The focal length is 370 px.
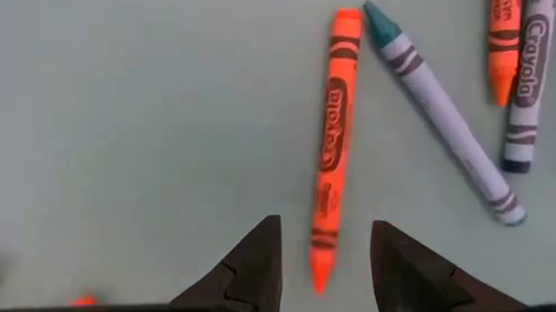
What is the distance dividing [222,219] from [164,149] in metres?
0.03

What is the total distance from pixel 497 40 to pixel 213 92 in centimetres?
9.4

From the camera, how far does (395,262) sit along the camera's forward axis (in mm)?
84

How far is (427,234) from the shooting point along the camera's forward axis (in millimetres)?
135

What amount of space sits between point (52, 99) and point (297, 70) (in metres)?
0.08

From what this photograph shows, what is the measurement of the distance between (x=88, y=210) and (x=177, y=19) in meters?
0.07

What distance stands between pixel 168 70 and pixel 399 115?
7.9 cm

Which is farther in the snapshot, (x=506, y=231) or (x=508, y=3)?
(x=506, y=231)

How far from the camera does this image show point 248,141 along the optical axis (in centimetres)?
12.5

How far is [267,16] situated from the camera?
0.12 m

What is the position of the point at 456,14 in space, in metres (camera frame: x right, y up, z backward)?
(0.060, 0.048, -0.124)

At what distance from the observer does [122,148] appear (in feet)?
0.40

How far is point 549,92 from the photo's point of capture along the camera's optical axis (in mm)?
126

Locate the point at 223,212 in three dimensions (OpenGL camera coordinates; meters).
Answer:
(-0.019, -0.020, -0.128)

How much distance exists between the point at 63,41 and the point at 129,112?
0.093 feet

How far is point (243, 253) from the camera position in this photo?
79 millimetres

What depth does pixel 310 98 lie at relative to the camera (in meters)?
0.12

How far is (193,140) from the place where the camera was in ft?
0.41

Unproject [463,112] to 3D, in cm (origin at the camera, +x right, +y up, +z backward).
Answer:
(6.6, 1.5, -12.8)
